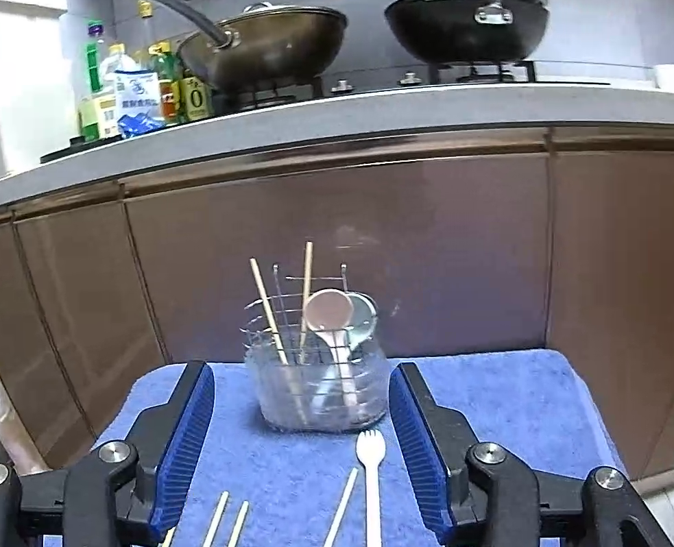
Operator: How far away does the white plastic fork @ (373, 508) sit from the point where this was shot?
Robot: about 12.8 inches
Operator: How far into the scene is the blue towel @ (510, 411), counting from the camera?
Robot: about 16.5 inches
Operator: Q: distance between the blue towel @ (510, 411) and the white plastic fork @ (373, 508)?
Robot: about 7.5 inches
